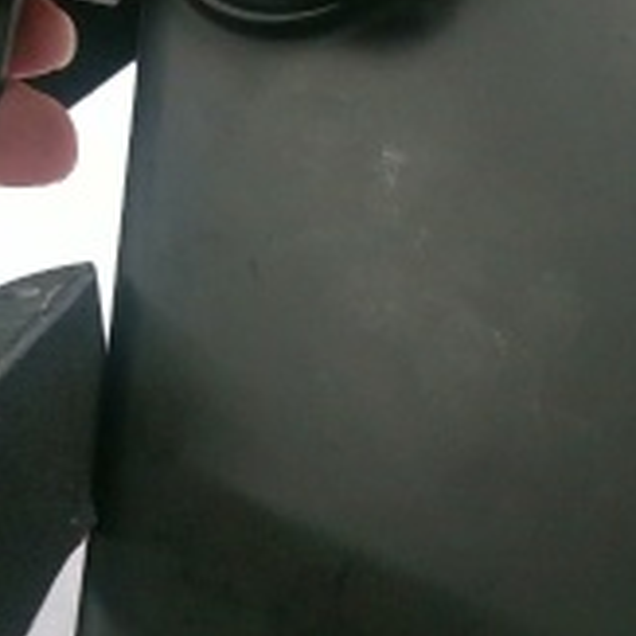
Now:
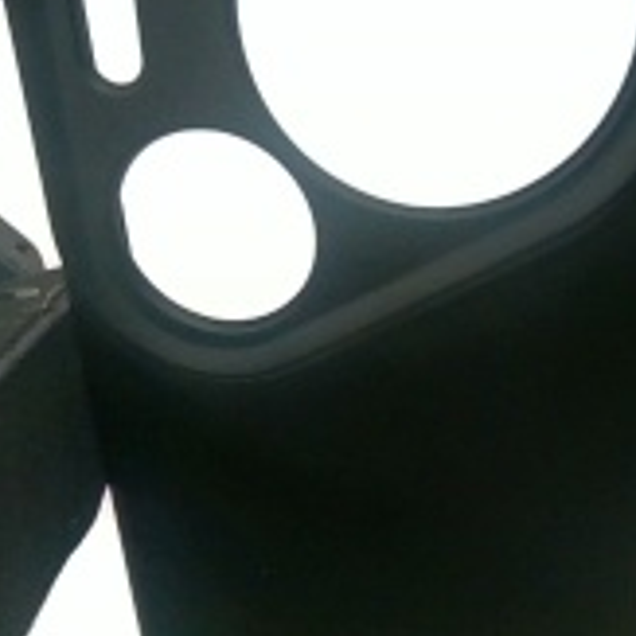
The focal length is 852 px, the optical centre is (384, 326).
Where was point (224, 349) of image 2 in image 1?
moved
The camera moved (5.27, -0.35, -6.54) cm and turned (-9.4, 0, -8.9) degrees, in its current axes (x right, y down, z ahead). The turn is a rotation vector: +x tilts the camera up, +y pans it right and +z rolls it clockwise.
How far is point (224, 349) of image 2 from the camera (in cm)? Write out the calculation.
In image 1: it moved, so can't triangulate
Estimated depth ≈ 8.2 cm
